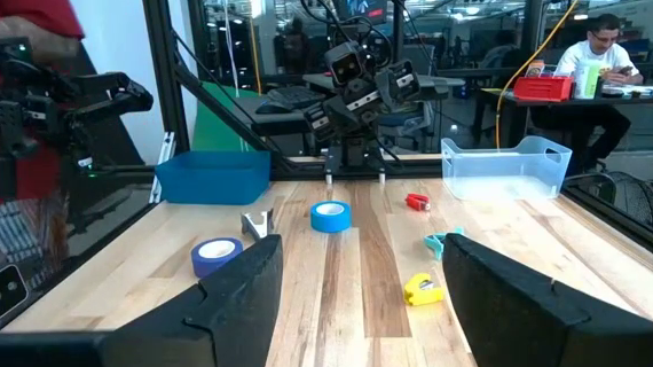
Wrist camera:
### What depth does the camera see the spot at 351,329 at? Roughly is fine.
352 mm.

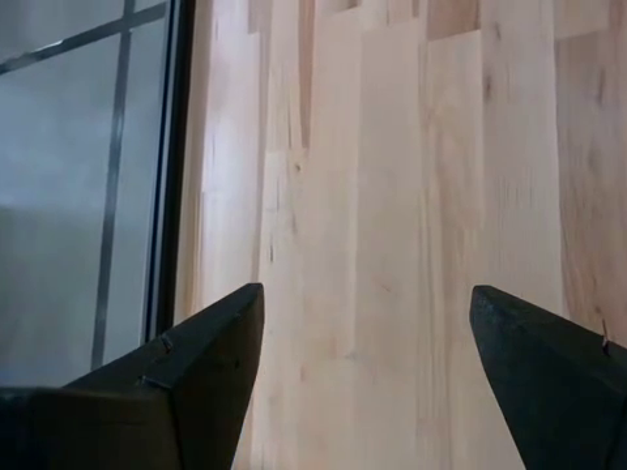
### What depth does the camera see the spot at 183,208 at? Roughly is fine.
406 mm.

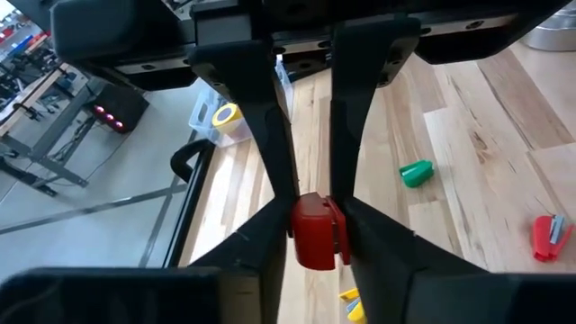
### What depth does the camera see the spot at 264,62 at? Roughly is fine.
102 mm.

